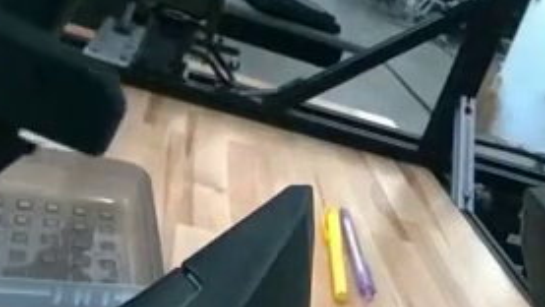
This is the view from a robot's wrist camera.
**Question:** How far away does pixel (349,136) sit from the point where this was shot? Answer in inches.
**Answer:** 32.7 in from the camera.

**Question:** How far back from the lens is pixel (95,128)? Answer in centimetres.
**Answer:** Looks like 19.5 cm.

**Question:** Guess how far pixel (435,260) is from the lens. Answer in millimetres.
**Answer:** I'd estimate 597 mm.

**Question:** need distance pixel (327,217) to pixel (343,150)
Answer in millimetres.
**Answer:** 216 mm or so.

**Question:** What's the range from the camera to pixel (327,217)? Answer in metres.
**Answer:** Estimated at 0.607 m.

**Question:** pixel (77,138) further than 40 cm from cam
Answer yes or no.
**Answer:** No.

